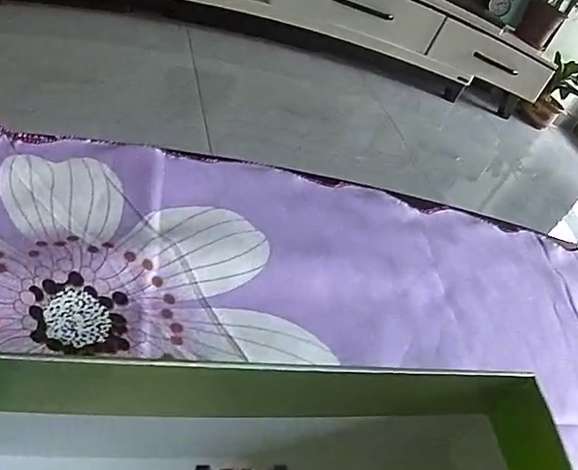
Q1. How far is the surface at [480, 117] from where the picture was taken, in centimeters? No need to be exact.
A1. 208 centimeters from the camera.

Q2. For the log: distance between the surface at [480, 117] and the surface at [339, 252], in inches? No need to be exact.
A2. Approximately 77 inches.

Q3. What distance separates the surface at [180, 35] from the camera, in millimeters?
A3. Roughly 1566 millimeters.

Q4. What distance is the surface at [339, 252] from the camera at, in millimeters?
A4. Looks like 347 millimeters.

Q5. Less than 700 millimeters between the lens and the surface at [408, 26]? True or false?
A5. False.

